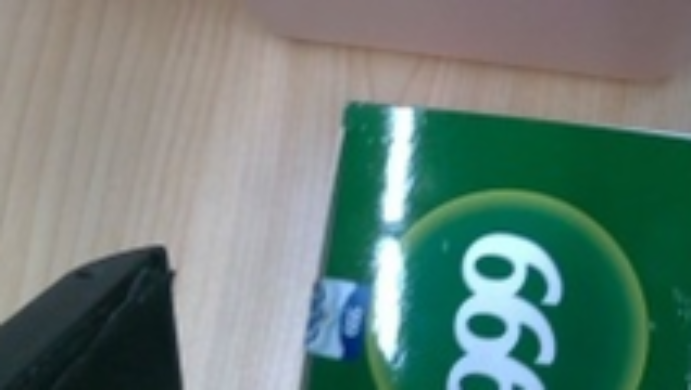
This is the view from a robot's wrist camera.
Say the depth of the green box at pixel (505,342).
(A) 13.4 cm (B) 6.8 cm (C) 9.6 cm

(A) 13.4 cm

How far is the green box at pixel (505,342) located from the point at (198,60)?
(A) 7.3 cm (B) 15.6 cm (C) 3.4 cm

(B) 15.6 cm

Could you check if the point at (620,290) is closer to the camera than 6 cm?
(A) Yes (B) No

(B) No

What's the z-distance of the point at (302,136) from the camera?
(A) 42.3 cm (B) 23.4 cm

(B) 23.4 cm

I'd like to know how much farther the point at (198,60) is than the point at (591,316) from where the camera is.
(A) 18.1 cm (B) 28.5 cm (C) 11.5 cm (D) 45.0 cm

(C) 11.5 cm

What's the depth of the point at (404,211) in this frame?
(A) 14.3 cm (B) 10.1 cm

(A) 14.3 cm

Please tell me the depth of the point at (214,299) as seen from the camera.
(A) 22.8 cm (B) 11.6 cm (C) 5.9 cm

(A) 22.8 cm

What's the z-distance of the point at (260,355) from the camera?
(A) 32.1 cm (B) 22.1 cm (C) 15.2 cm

(B) 22.1 cm

